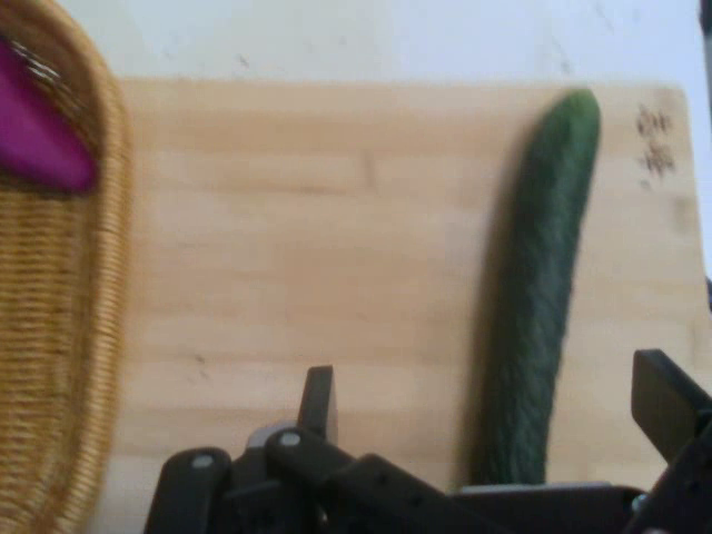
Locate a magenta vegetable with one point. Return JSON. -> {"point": [39, 134]}
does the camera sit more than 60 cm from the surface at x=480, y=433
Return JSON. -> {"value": false}
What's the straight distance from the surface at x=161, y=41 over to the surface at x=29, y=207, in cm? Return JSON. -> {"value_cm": 12.8}
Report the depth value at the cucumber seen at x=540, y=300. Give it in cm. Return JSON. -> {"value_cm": 32.1}
